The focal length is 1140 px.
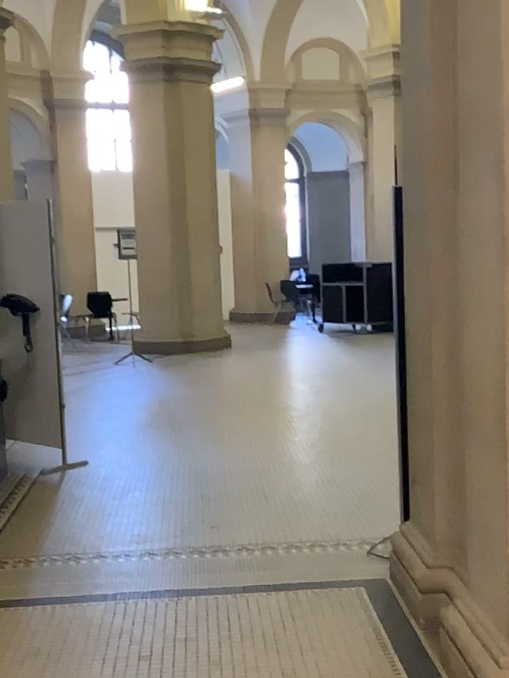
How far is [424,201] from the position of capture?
4.58 metres

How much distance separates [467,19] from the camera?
156 inches

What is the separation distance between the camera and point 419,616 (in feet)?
14.4

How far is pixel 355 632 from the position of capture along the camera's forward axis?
4.46 metres

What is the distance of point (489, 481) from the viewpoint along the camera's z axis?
378 cm
